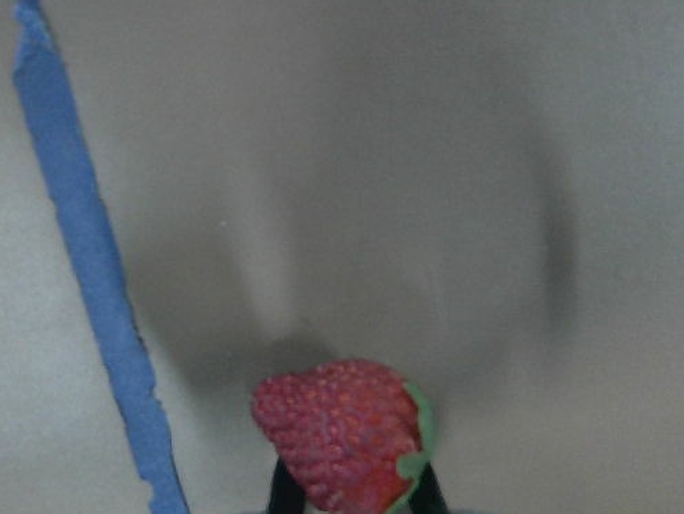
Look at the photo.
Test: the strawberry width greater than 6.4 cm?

No

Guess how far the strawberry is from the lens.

12.7 cm

